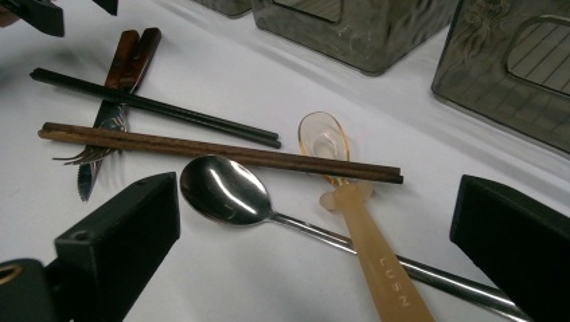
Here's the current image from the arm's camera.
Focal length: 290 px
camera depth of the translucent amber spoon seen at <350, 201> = 14 centimeters
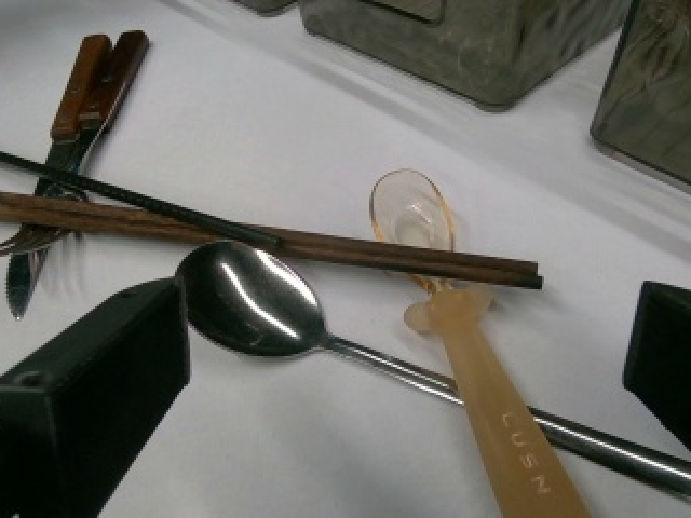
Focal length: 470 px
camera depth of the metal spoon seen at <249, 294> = 15 centimeters
